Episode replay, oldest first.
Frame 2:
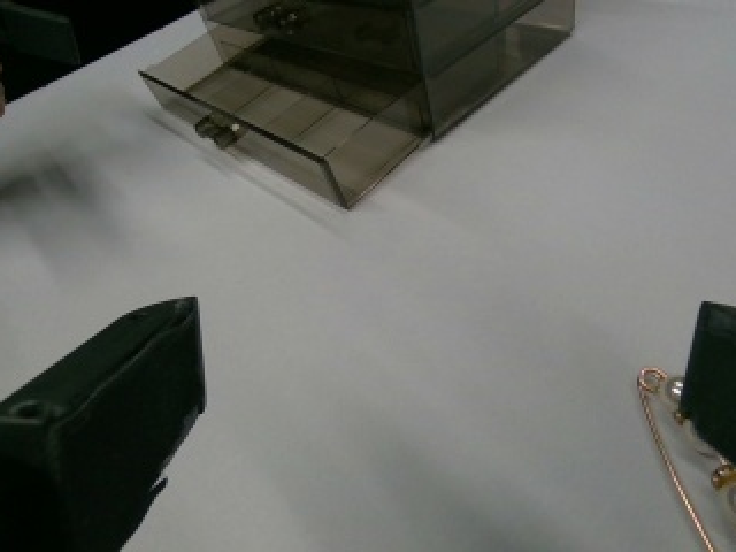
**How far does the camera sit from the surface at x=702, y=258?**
17.2 centimetres.

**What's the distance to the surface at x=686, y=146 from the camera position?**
20.9 centimetres.

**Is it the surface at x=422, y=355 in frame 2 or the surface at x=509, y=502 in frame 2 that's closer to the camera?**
The surface at x=509, y=502 in frame 2.

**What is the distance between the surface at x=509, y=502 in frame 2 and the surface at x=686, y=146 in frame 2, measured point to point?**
17.0 centimetres.

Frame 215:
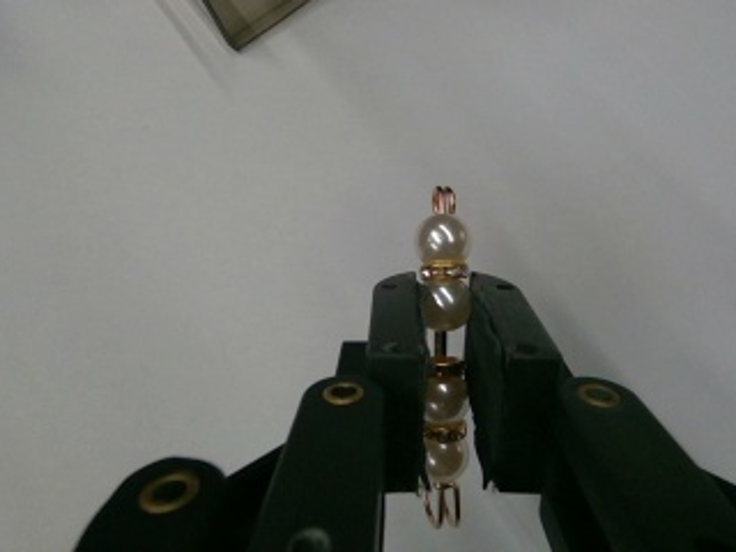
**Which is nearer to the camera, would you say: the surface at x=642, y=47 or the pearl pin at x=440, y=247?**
The pearl pin at x=440, y=247.

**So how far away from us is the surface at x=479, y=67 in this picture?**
19.0 centimetres.

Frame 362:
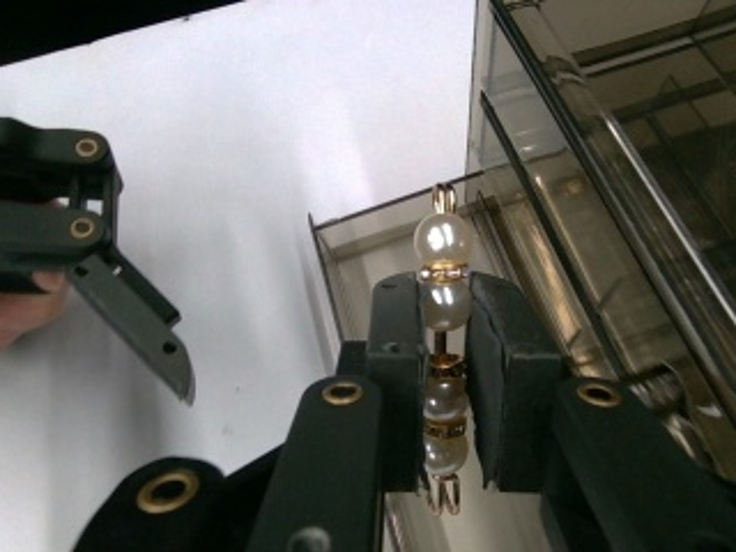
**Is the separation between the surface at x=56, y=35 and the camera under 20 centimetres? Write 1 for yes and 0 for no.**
0

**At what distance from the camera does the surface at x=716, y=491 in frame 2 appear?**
12.7 centimetres.

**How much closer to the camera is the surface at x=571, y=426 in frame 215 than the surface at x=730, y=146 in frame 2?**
14.1 centimetres.

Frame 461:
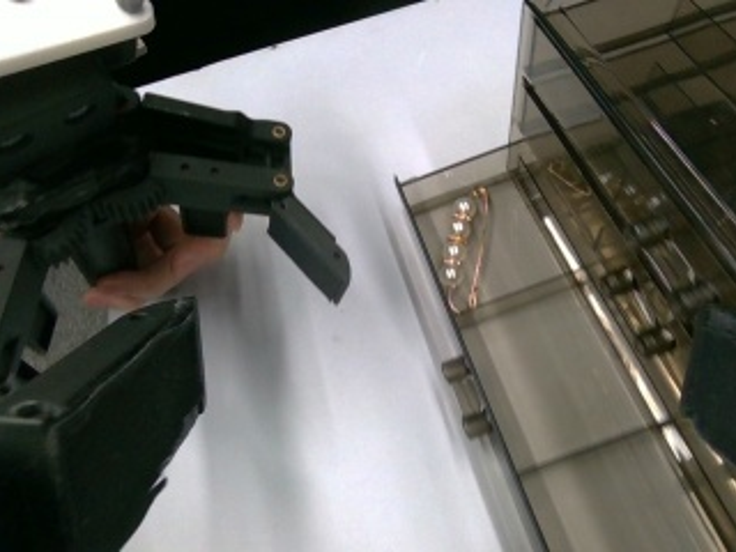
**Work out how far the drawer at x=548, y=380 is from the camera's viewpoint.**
22.2 centimetres.

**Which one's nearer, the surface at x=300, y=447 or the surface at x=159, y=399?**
The surface at x=159, y=399.

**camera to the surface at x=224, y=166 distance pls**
18.4 centimetres.

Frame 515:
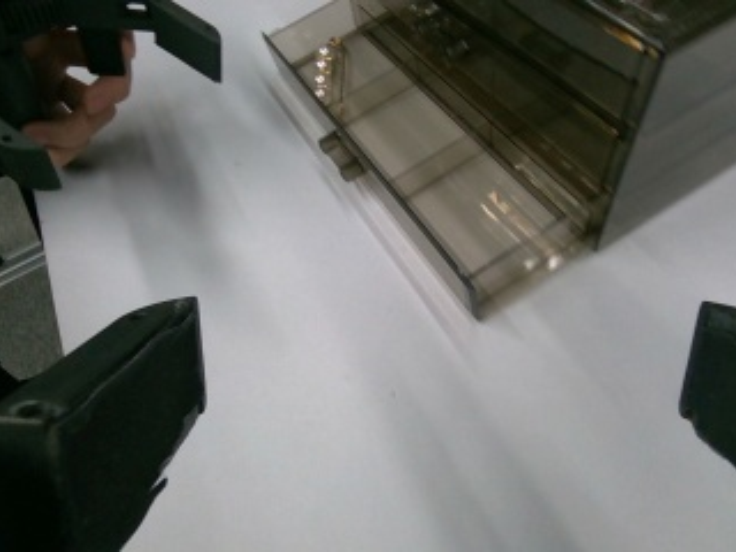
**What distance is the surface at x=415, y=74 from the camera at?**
30.2 centimetres.

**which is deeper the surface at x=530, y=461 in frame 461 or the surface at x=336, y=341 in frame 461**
The surface at x=336, y=341 in frame 461.

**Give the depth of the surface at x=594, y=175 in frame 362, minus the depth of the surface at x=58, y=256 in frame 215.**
-8.8 centimetres.

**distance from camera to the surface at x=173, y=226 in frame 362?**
23.5 centimetres.

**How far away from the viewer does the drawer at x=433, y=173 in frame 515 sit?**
26.4 centimetres.

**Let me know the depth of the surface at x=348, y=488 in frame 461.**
21.7 centimetres.

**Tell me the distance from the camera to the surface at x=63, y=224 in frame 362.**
12.6 centimetres.

